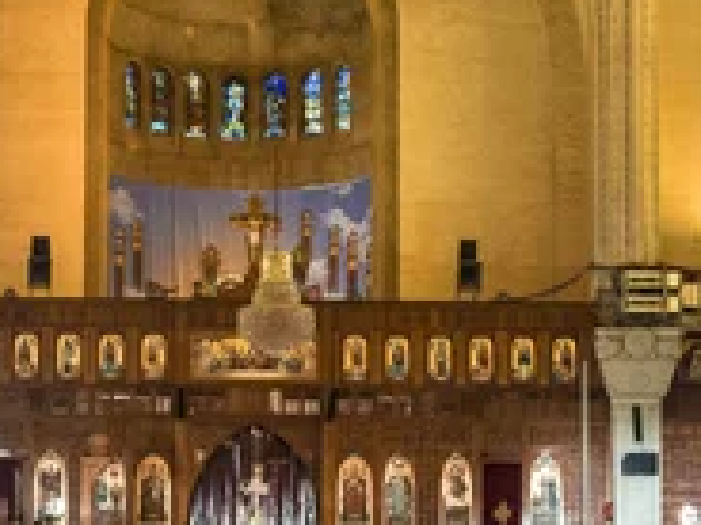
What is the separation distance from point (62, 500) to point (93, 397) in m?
1.84

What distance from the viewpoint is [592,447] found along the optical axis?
140 feet

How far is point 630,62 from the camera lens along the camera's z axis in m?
42.2

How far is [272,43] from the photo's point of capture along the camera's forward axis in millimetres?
50141

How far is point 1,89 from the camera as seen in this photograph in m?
45.3

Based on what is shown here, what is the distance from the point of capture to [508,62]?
152 ft

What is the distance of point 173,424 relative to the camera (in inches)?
1676

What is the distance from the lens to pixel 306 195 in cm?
4929

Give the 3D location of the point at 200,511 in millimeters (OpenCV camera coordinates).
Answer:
(-2750, 4559, 45036)

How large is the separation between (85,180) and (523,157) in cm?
813

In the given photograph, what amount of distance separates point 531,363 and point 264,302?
11.9 metres

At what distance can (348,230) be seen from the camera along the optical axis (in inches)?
1902

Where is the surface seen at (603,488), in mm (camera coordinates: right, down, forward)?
(4344, 3890, 42456)

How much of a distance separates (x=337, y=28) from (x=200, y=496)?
1032 centimetres

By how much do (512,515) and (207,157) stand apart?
10.8 metres

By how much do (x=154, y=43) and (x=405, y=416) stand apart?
10617mm

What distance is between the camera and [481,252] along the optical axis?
150 ft

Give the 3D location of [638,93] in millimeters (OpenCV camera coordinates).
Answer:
(4870, -2871, 41994)
